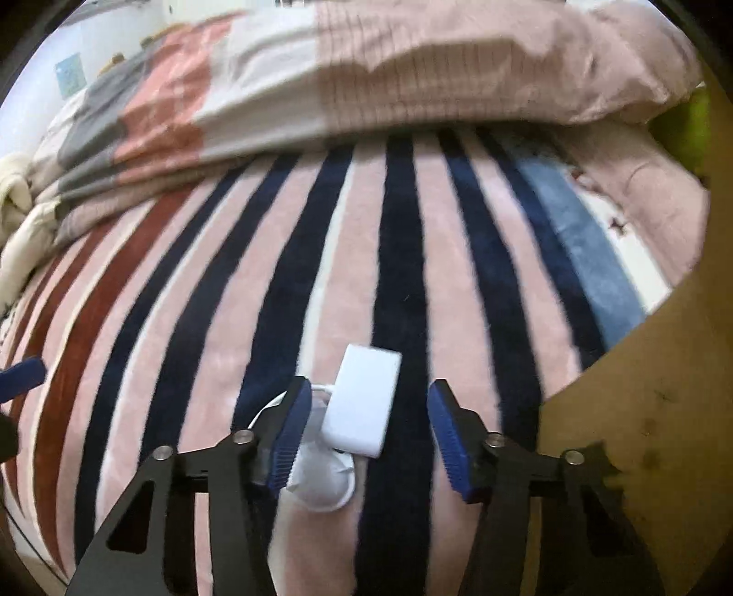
Measured from the camera, the closer of point (445, 190) and point (516, 244) is point (516, 244).
Of point (384, 199) and point (266, 363), the one sitting further away is point (384, 199).
In the comparison between point (478, 202) and point (157, 393), the closer to the camera is point (157, 393).
